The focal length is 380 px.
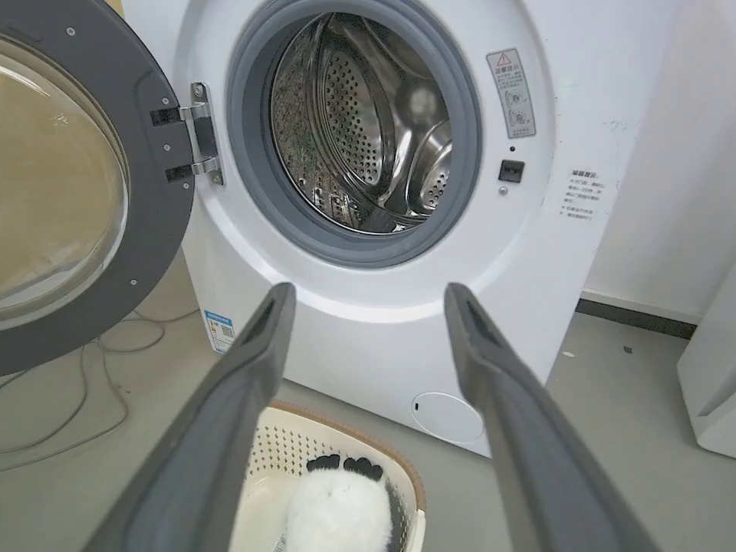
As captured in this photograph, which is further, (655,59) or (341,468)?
(341,468)

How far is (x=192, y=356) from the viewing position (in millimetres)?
823

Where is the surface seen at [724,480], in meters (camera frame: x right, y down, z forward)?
(0.579, 0.332, 0.595)

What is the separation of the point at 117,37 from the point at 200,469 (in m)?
0.506

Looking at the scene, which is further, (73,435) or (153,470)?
(73,435)

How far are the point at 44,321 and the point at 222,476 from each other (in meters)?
0.527

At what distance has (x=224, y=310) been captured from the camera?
2.284 feet

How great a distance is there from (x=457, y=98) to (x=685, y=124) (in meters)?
0.591

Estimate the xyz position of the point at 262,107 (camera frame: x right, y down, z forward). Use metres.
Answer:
(-0.149, -0.238, 0.526)

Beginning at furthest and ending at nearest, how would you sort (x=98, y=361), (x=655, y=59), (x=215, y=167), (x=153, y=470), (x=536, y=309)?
1. (x=98, y=361)
2. (x=215, y=167)
3. (x=536, y=309)
4. (x=655, y=59)
5. (x=153, y=470)

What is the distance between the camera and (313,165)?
0.816 meters

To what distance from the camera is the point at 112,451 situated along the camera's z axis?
63.1 centimetres

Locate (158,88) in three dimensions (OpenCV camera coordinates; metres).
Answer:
(-0.254, -0.227, 0.445)

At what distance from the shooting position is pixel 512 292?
0.434 m

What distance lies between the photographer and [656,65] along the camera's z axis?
285 millimetres

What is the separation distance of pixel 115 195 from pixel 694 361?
0.988 m

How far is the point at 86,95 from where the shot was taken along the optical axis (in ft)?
1.314

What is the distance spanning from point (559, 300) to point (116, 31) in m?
0.563

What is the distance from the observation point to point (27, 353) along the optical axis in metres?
0.441

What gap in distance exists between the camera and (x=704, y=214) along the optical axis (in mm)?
732

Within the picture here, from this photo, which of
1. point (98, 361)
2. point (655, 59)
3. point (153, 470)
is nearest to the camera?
point (153, 470)

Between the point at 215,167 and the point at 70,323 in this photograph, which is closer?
the point at 70,323

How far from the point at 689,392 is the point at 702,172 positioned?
41.4cm
